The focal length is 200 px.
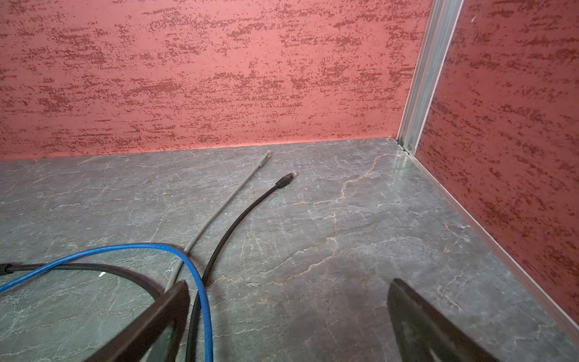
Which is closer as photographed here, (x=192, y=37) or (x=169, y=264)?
(x=169, y=264)

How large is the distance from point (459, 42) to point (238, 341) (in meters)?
0.504

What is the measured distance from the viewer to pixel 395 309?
0.088 m

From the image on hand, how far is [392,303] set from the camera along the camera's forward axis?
91 mm

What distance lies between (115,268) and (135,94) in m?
0.342

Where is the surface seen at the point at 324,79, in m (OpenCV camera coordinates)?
(0.078, -0.183, 0.415)

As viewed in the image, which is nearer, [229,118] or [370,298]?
[370,298]

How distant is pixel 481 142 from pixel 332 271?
0.977 ft

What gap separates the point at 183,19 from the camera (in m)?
0.355

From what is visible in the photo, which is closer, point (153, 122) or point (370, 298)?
point (370, 298)

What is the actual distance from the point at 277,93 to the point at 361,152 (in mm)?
208

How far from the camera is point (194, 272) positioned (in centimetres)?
21.5

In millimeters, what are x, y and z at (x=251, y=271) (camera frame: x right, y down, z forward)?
(-38, 101, 228)

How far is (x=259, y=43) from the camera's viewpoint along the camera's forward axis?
14.90 inches

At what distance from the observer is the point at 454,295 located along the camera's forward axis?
19.6 cm

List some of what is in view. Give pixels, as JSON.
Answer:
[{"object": "blue Ethernet cable", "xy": [125, 247]}]

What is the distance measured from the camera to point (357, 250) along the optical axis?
9.49 inches

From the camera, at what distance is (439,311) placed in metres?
0.187
